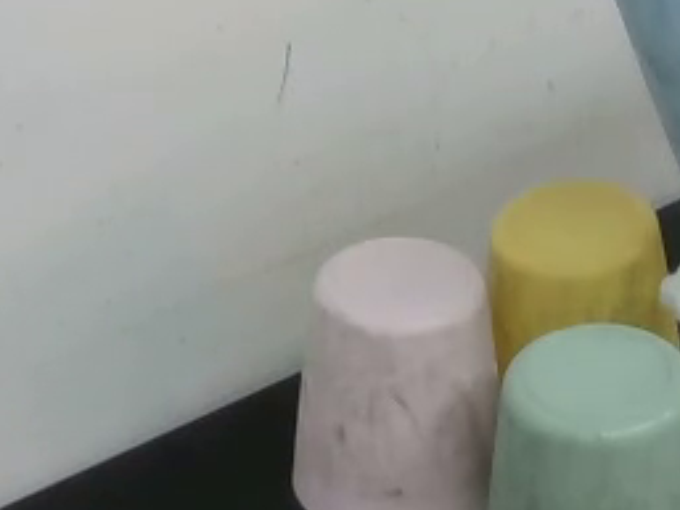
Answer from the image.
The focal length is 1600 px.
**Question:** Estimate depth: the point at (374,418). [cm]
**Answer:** Roughly 54.4 cm

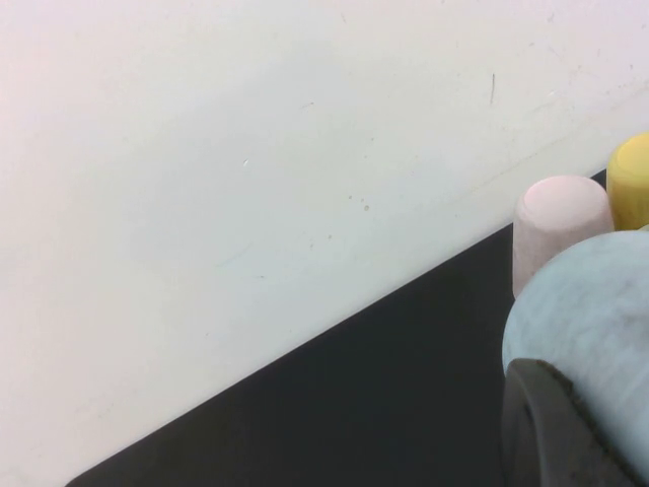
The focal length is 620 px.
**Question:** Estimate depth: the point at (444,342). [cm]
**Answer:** Roughly 56.9 cm

